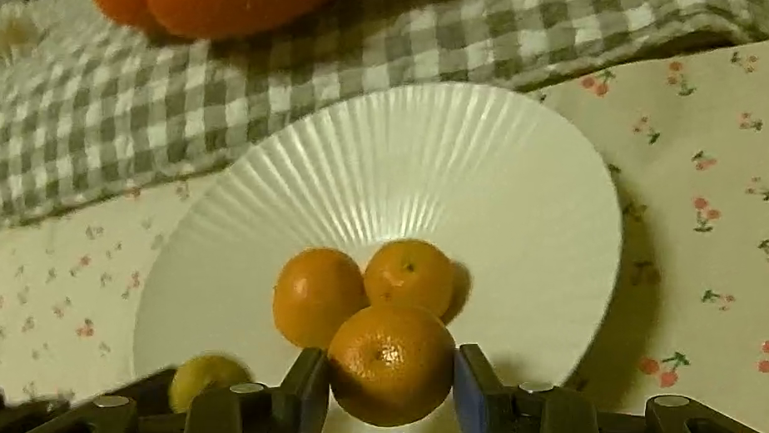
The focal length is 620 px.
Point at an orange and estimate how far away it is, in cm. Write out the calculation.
Pixel: (389, 355)
Edges: (391, 305), (391, 425)
Size in pixels = 425 - 305 = 120 px
Real size ≈ 2.8 cm
Depth = focal length * real size / size in pixels = 620 * 2.8 / 120 = 14.5 cm
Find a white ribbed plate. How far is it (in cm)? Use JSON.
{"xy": [476, 171], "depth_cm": 27.6}
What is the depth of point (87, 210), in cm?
41.3
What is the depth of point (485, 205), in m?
0.268
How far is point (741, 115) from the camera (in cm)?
26.4
